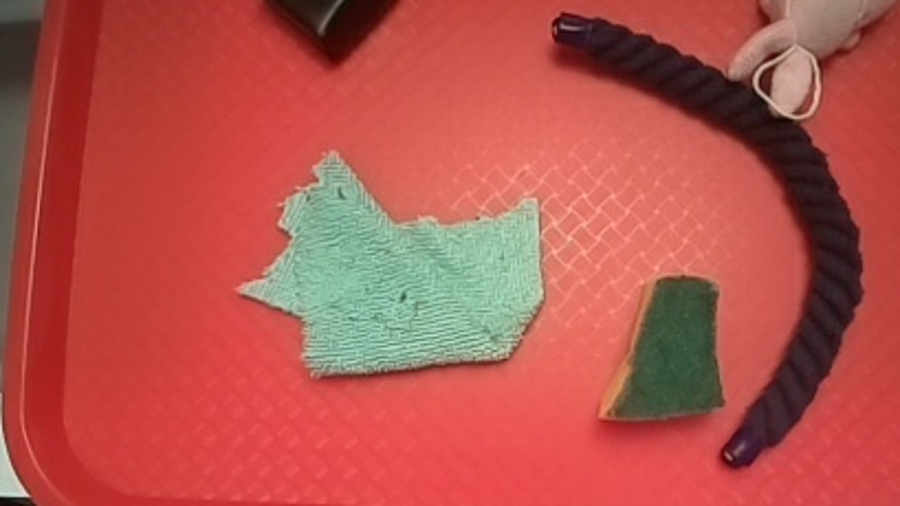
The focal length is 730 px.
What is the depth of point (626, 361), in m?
0.27
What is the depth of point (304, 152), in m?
0.31
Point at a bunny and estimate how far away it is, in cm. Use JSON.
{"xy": [828, 1], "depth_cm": 28.1}
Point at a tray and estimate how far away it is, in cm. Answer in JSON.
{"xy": [505, 478], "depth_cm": 28.9}
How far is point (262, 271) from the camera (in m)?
0.30
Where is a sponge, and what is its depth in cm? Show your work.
Pixel: (670, 353)
Endpoints: (657, 281), (662, 419)
Span in the image = sqrt((662 - 657)**2 + (419 - 281)**2) = 138 px
Actual span ~ 5.1 cm
Depth = focal length * actual span / span in the image = 730 * 5.1 / 138 = 27.0 cm
